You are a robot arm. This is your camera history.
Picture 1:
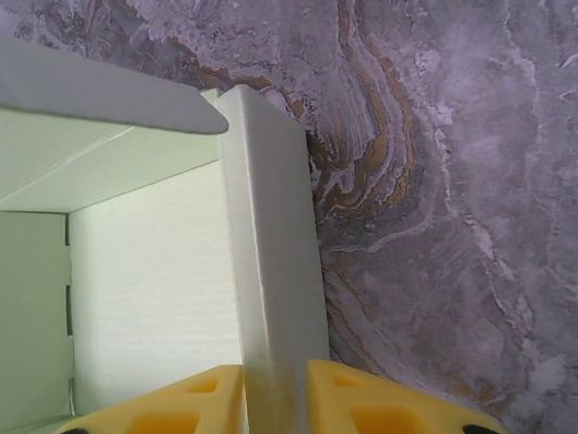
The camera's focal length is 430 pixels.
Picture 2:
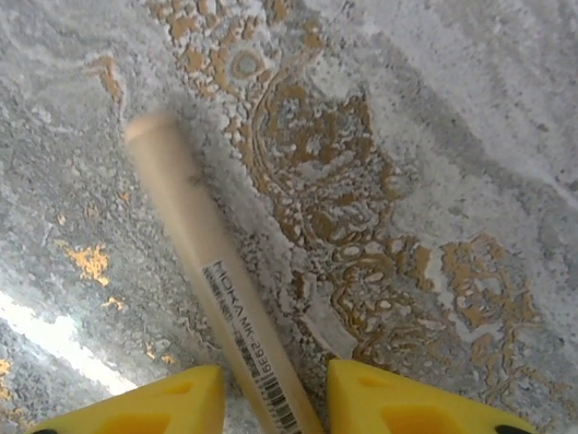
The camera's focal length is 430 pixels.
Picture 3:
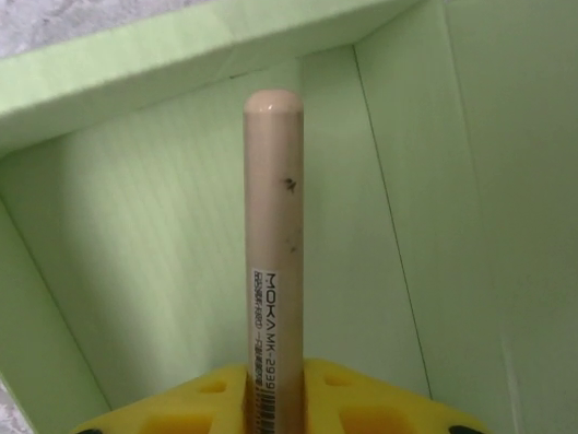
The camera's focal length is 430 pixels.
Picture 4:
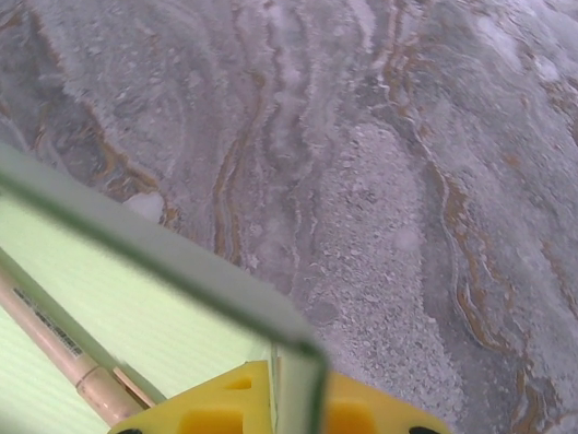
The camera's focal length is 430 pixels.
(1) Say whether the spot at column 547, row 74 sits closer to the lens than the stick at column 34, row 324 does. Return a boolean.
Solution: false
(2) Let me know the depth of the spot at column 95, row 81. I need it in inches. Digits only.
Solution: 9
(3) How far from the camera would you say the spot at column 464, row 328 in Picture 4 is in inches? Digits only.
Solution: 8
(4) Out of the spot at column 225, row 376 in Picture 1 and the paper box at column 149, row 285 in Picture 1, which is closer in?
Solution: spot at column 225, row 376 in Picture 1
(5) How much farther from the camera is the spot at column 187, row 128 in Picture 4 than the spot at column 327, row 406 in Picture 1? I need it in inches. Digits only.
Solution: 6
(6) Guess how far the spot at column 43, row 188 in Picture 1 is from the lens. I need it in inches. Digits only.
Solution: 5
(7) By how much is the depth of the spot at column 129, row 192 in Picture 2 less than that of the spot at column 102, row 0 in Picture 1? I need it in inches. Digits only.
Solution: 5
